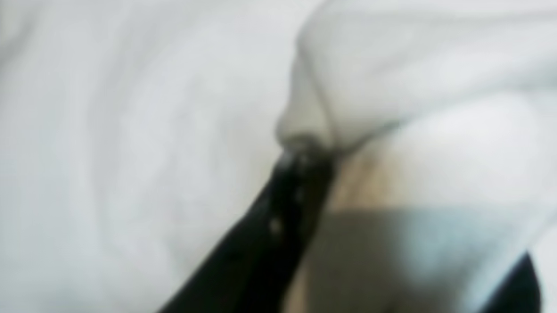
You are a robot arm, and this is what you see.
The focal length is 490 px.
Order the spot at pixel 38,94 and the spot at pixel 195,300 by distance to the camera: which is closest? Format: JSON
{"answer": "spot at pixel 195,300"}
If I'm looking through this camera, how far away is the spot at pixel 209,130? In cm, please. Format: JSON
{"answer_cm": 20.5}
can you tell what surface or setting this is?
No, the view is too close and blurry to make out the setting.
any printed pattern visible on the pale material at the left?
No clear print, it looks plain with soft shading.
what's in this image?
A blurry close-up of pale, whitish fabric-like material with folds, and dark areas at the bottom center and lower right corner.
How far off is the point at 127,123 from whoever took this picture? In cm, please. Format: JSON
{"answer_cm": 21.4}
